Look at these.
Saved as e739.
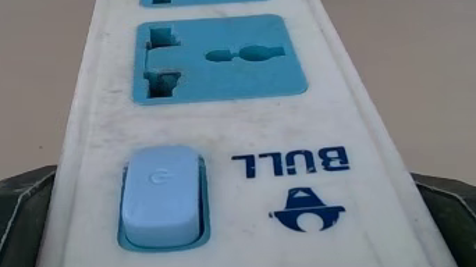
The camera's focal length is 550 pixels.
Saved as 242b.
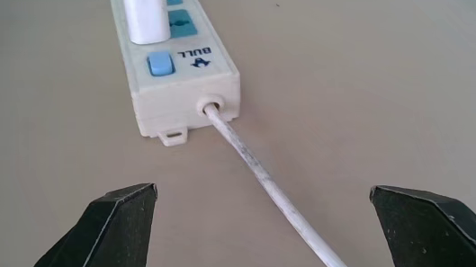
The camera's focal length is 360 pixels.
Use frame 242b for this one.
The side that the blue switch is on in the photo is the left.
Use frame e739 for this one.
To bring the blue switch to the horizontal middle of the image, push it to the right.
